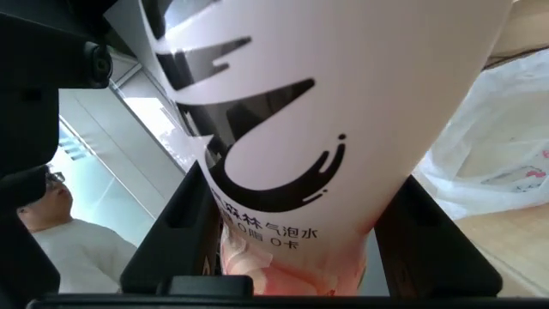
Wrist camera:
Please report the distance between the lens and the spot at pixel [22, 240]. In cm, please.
14.4 centimeters.
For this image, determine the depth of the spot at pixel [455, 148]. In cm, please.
49.3 centimeters.
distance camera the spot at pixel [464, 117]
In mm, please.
496 millimeters.
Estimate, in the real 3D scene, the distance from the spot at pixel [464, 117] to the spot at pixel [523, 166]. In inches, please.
5.3 inches.
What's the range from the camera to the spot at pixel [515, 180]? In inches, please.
15.1 inches.
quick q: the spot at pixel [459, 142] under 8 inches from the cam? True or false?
False.
